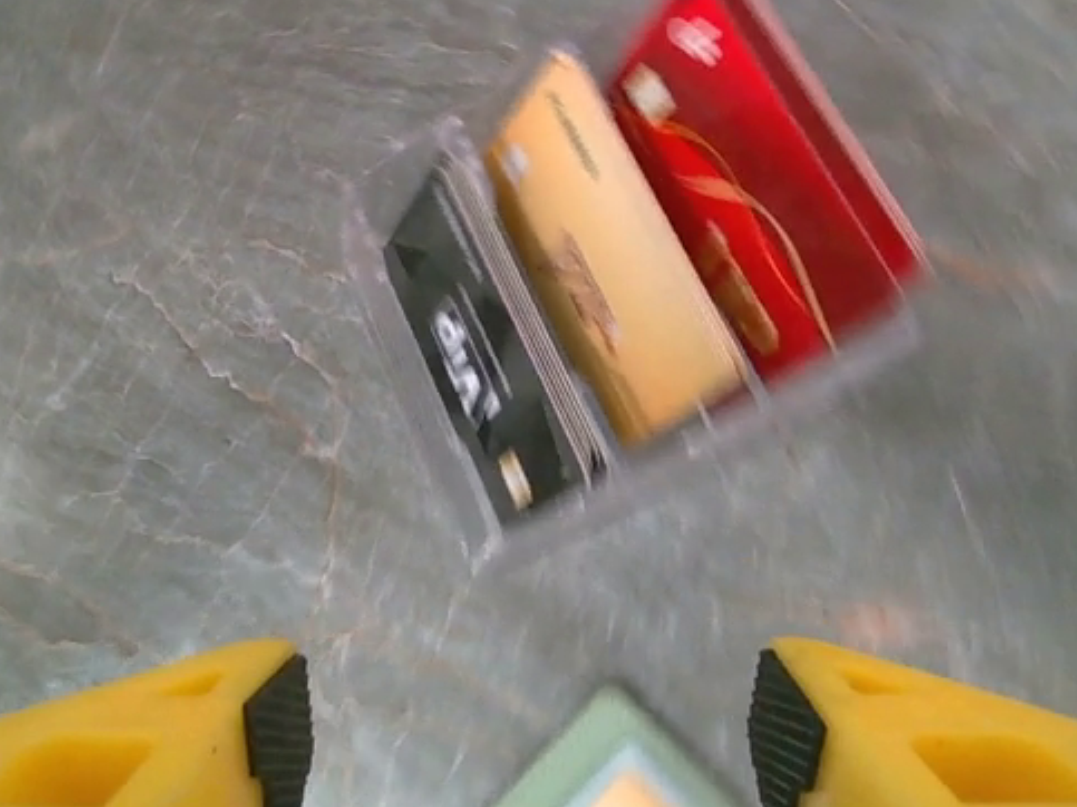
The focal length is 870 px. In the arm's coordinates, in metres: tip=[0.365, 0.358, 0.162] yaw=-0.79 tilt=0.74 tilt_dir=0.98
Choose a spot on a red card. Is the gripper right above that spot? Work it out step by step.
Red card: pixel (765, 190)
Going straight down, the gripper lands at: (625, 625)
Gap right in the image ~ 0.037 m
Gap up in the image ~ 0.094 m
Image right, in the arm's axes = (cos(yaw), sin(yaw)) = (cos(-0.79), sin(-0.79)) = (0.704, -0.710)
Image up, in the arm's axes = (-sin(yaw), cos(yaw)) = (0.710, 0.704)
Move = gap right * image right + gap up * image up = 0.037 * (0.704, -0.710) + 0.094 * (0.710, 0.704) = (0.093, 0.040) m
New position = tip + move = (0.365, 0.358) + (0.093, 0.040) = (0.458, 0.398) m
Distance to move = sqrt(0.093**2 + 0.040**2) = 0.101 m
Lined up (within 0.02 m)? 0.101 >= 0.02, so no
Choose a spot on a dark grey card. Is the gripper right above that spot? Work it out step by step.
Dark grey card: pixel (476, 380)
Going straight down, the gripper lands at: (625, 625)
Gap right in the image ~ -0.034 m
Gap up in the image ~ 0.060 m
Image right, in the arm's axes = (cos(yaw), sin(yaw)) = (cos(-0.79), sin(-0.79)) = (0.704, -0.710)
Image up, in the arm's axes = (-sin(yaw), cos(yaw)) = (0.710, 0.704)
Move = gap right * image right + gap up * image up = -0.034 * (0.704, -0.710) + 0.060 * (0.710, 0.704) = (0.019, 0.066) m
New position = tip + move = (0.365, 0.358) + (0.019, 0.066) = (0.384, 0.424) m
Distance to move = sqrt(0.019**2 + 0.066**2) = 0.069 m
Lined up (within 0.02 m)? 0.069 >= 0.02, so no
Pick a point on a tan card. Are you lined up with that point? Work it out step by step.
Tan card: pixel (609, 279)
Going straight down, the gripper lands at: (625, 625)
Gap right in the image ~ 0.001 m
Gap up in the image ~ 0.079 m
Image right, in the arm's axes = (cos(yaw), sin(yaw)) = (cos(-0.79), sin(-0.79)) = (0.704, -0.710)
Image up, in the arm's axes = (-sin(yaw), cos(yaw)) = (0.710, 0.704)
Move = gap right * image right + gap up * image up = 0.001 * (0.704, -0.710) + 0.079 * (0.710, 0.704) = (0.057, 0.055) m
New position = tip + move = (0.365, 0.358) + (0.057, 0.055) = (0.422, 0.413) m
Distance to move = sqrt(0.057**2 + 0.055**2) = 0.079 m
Lined up (within 0.02 m)? 0.079 >= 0.02, so no
